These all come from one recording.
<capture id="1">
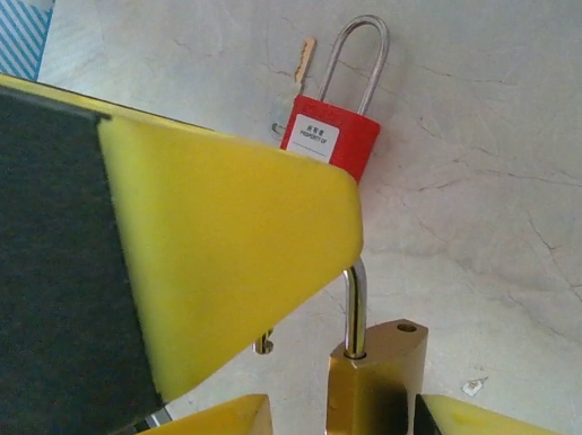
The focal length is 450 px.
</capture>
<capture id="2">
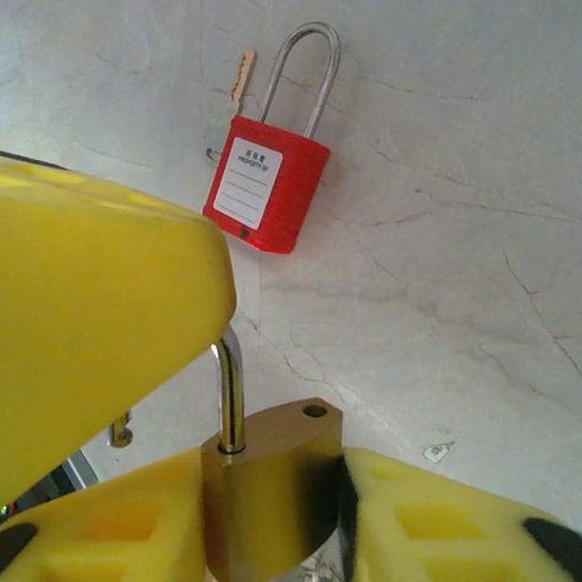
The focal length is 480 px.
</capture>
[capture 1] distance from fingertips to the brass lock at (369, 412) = 0.3 in.
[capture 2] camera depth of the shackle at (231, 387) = 2.9 in.
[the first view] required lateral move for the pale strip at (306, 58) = Left.
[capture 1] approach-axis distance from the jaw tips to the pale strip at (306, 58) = 7.1 in.
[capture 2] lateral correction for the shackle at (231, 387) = Left by 0.3 in.
